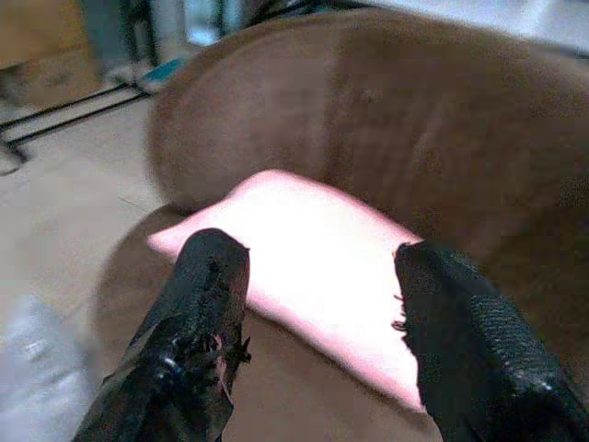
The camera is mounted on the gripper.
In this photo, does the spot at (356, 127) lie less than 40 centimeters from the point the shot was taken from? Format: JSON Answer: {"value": false}
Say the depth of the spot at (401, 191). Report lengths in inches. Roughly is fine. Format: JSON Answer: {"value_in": 26}
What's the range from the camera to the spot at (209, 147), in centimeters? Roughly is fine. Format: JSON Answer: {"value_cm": 64}
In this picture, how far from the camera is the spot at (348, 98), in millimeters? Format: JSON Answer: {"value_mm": 658}
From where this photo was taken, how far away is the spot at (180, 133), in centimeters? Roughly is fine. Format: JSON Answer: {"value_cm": 62}
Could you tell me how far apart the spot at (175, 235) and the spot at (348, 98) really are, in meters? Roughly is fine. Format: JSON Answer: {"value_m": 0.38}
